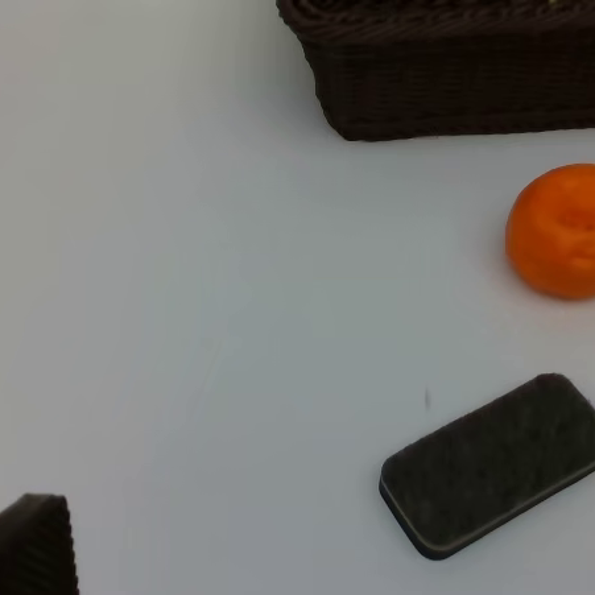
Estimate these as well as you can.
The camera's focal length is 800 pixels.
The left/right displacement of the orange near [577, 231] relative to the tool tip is 13.3 cm to the right.
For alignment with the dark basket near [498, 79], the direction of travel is right.
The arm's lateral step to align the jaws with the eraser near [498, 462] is 8.2 cm to the right.
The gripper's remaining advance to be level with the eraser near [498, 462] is 22.0 cm.
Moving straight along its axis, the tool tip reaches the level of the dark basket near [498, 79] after 39.6 cm.
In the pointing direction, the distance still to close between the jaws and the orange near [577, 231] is 30.2 cm.
